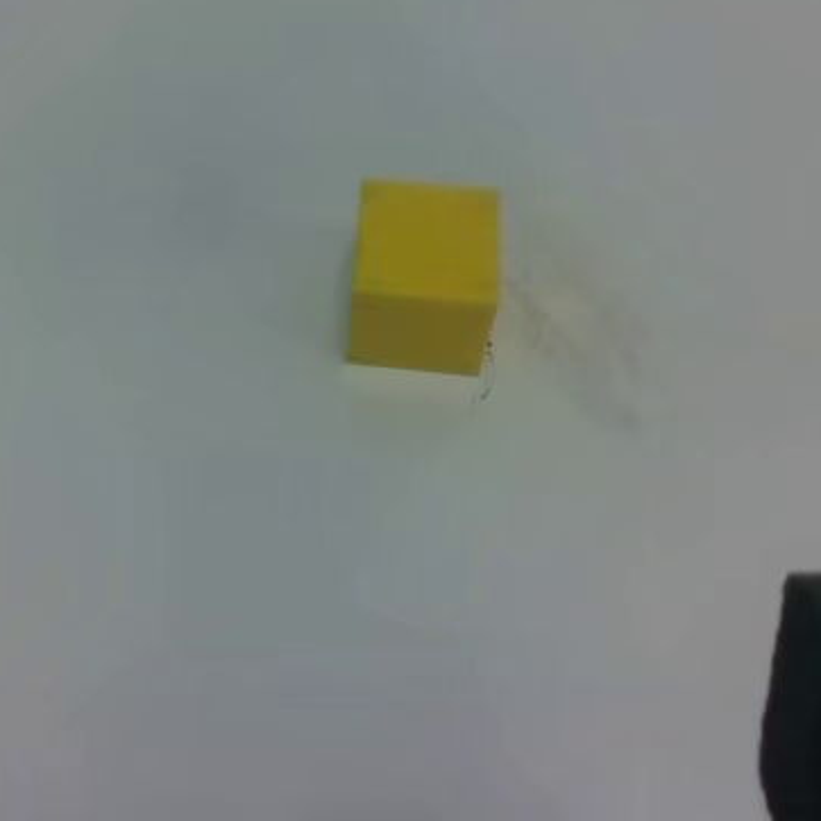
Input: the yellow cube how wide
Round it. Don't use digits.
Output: Four centimetres.
